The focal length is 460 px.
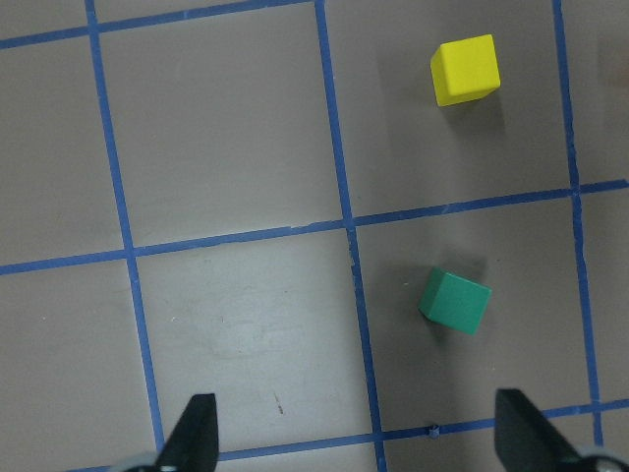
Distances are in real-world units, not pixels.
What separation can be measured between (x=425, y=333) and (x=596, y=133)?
278 mm

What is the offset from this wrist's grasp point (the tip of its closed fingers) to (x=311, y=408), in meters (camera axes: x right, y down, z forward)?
(-0.019, 0.130, 0.340)

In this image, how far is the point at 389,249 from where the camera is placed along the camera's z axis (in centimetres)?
48.8

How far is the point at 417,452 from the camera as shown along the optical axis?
502 mm

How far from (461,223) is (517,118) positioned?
0.12 meters

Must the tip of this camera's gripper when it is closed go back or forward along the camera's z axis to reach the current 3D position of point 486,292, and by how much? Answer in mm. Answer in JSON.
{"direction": "forward", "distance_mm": 279}

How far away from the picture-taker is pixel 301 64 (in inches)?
18.77

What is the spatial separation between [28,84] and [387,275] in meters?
0.43

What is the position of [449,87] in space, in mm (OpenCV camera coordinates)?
(125, -142, 430)

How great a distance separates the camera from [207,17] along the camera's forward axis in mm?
475

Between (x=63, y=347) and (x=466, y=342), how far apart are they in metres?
0.44

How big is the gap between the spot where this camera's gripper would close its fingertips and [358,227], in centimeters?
33.5

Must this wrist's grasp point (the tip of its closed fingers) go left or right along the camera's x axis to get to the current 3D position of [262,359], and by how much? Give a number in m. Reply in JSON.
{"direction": "left", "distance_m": 0.072}

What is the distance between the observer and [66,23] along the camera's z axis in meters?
0.48

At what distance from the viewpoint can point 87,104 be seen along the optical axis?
48.2 centimetres

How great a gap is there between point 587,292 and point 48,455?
2.032 ft

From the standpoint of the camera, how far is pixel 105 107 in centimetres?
48.2

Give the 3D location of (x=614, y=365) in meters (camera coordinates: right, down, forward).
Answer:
(0.324, 0.139, 0.494)

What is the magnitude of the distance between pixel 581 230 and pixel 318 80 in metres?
0.32

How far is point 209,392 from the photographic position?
501 mm

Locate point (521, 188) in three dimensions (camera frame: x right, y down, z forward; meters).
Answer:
(0.216, -0.053, 0.483)

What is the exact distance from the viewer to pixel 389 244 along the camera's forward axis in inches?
19.21
